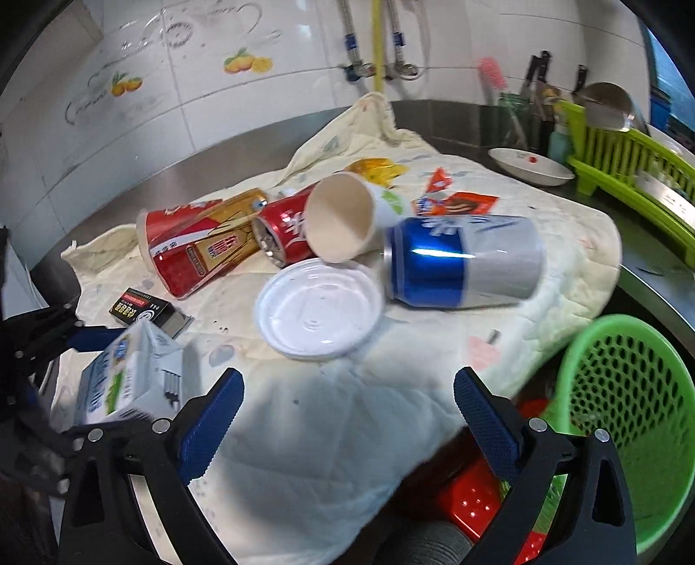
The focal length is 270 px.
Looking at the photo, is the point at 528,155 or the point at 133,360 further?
the point at 528,155

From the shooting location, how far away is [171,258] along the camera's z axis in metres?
0.213

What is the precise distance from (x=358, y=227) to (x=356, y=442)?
0.148 metres

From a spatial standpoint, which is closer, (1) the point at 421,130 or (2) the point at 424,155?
(2) the point at 424,155

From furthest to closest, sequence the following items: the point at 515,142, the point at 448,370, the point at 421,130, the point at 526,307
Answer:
1. the point at 421,130
2. the point at 515,142
3. the point at 526,307
4. the point at 448,370

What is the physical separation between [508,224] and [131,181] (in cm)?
57.8

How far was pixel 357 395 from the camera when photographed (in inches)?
6.11

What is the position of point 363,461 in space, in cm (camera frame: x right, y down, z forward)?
(0.9, 9.1, 12.7)

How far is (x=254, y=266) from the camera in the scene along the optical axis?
26.9 cm

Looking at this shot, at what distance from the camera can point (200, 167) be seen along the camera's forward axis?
0.408 meters

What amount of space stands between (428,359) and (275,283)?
13.1 cm

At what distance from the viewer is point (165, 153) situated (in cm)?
36.6

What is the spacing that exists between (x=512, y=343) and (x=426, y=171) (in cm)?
34.4

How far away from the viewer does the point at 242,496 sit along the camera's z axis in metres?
0.113

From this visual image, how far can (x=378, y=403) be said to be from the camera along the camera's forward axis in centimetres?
15.0

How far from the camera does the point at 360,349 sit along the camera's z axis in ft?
0.589

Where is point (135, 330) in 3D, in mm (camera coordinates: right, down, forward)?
(-136, 22, 132)

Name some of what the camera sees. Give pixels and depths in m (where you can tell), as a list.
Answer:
- green perforated plastic basket (626,408)
- cream quilted cloth (330,417): 0.147 m
- red plastic stool (474,500)
